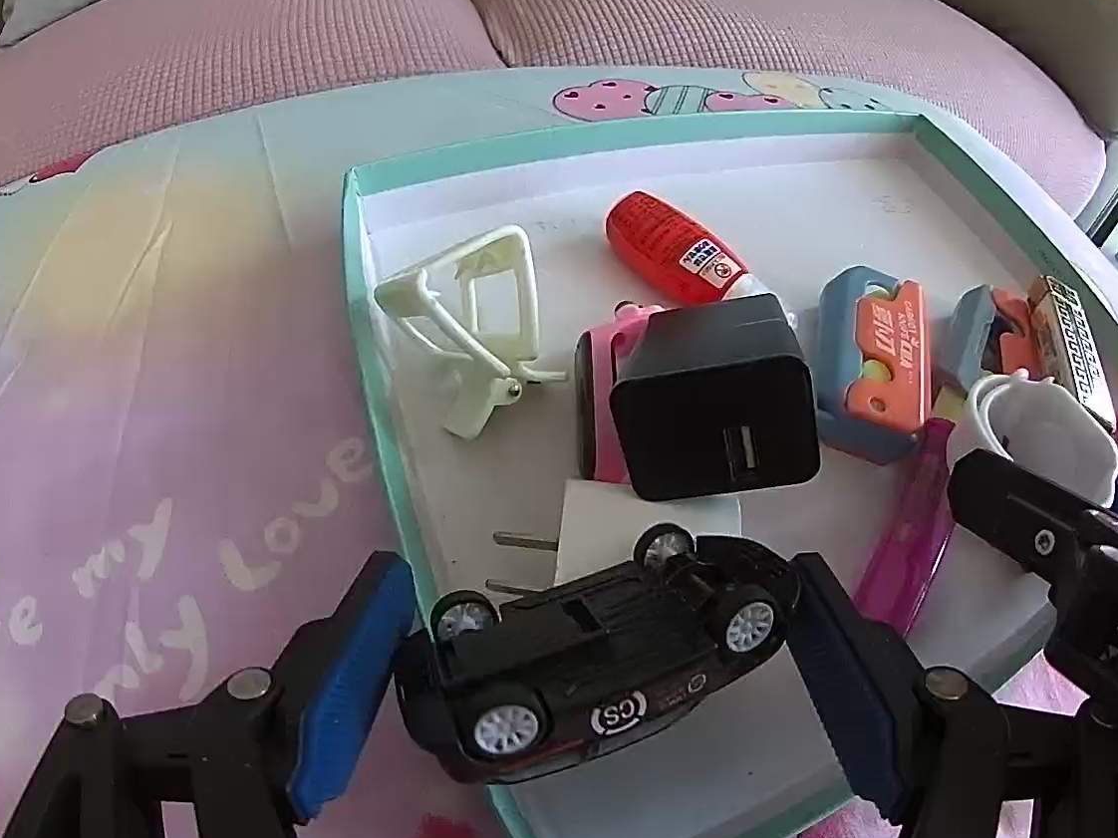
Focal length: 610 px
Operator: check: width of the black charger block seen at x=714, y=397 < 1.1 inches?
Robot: No.
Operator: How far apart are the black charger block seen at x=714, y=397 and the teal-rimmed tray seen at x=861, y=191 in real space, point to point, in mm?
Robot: Looks like 205 millimetres.
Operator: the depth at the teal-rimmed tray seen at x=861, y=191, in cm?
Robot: Maybe 26.6 centimetres.
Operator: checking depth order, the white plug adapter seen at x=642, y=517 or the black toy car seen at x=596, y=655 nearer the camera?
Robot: That would be the black toy car.
